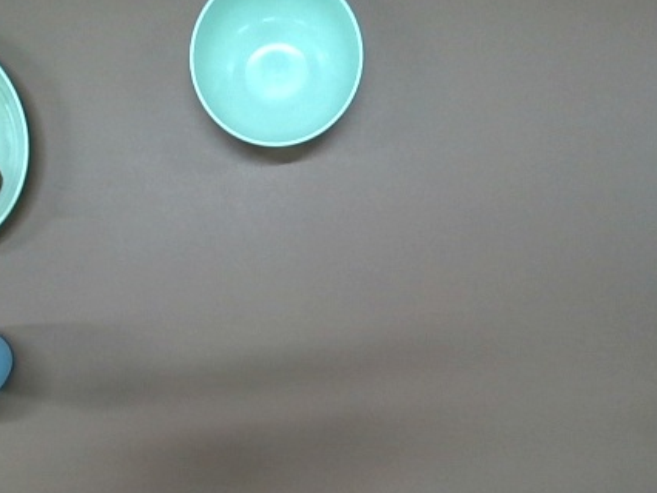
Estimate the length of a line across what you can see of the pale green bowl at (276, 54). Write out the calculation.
Actual size ≈ 13.6 cm
Edges: (190, 56), (361, 56)
Size in pixels = 361 - 190 = 171 px
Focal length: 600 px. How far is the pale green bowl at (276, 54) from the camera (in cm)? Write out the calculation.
Depth = focal length * actual size / size in pixels = 600 * 13.6 / 171 = 47.7 cm
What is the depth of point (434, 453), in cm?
56.8
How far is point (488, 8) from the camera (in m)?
0.510
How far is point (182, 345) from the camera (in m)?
0.552
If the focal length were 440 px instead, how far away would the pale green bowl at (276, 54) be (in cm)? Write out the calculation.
Depth = focal length * actual size / size in pixels = 440 * 13.6 / 171 = 35.0 cm
